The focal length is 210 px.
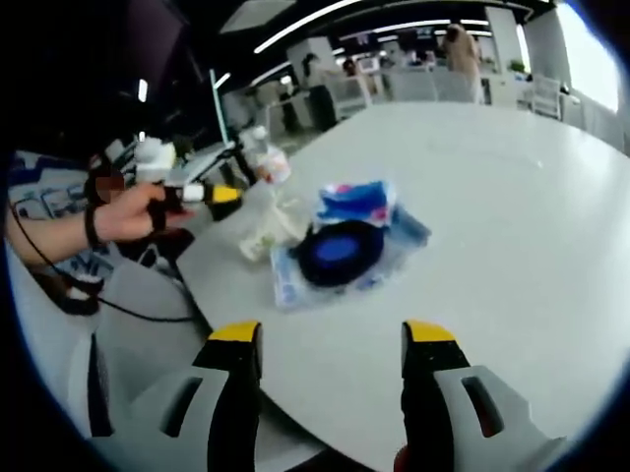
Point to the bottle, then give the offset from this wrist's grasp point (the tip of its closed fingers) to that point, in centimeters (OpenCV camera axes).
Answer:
[268,162], offset (-11.4, -18.1, 23.3)

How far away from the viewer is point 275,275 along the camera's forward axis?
268 mm

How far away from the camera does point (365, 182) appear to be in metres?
0.405

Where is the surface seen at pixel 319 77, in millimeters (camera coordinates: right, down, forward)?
(-76, -2498, 2728)

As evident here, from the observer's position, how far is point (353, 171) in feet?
1.493

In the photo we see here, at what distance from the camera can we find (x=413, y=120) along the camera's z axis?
611 millimetres

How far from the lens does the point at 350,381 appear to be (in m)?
0.163

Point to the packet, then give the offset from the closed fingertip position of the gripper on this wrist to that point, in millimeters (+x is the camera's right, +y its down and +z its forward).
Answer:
(356,202), offset (39, -100, 192)

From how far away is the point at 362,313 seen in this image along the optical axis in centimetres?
21.5

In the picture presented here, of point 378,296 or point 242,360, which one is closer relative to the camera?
point 242,360

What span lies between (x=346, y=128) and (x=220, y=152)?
0.481m

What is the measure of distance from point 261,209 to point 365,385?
0.411 meters

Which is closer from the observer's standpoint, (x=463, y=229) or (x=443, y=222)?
(x=463, y=229)

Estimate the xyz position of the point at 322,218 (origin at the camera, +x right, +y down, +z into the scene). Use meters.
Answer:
(-0.003, -0.020, 0.340)

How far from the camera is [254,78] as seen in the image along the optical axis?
3529 millimetres

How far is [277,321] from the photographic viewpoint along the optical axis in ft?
0.792

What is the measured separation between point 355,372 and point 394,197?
9.18 inches

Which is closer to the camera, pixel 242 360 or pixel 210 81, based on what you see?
pixel 242 360

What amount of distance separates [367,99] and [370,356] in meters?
2.648
